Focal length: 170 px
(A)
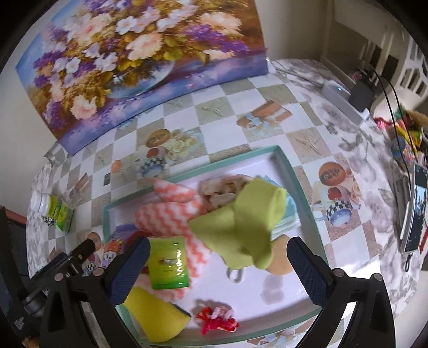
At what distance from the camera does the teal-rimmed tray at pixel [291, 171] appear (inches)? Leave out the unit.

7.7

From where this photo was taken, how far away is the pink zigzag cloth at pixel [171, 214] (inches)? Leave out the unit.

7.8

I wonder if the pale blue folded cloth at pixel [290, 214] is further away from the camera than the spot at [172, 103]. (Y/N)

N.

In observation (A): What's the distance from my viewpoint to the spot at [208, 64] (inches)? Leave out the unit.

10.6

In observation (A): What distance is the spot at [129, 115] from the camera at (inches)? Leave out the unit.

12.6

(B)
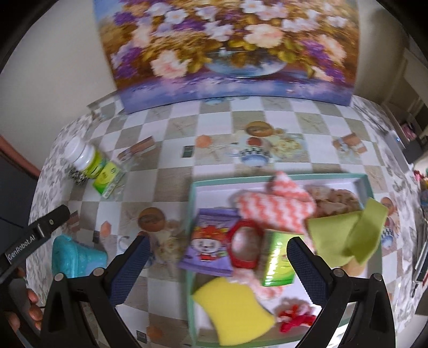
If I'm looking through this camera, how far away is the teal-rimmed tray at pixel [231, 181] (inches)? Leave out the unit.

8.6

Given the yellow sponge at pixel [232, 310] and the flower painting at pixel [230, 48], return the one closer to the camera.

yellow sponge

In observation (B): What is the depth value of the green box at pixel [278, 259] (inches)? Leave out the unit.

6.2

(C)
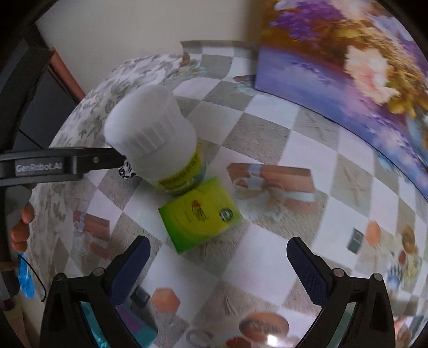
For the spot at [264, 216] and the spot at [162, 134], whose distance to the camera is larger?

spot at [264, 216]

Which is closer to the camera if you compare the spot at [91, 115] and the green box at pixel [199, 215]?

green box at pixel [199, 215]

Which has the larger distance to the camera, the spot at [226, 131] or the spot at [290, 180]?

spot at [226, 131]

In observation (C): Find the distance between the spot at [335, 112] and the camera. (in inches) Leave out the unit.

6.5

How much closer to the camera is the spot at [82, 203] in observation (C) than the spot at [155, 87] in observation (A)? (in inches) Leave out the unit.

4.0

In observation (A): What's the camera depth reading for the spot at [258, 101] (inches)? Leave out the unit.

10.7

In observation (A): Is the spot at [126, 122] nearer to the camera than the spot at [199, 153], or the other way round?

spot at [199, 153]

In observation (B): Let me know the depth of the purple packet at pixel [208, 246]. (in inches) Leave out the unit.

6.8

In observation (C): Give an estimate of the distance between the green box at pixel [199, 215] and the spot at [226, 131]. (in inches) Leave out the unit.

4.3

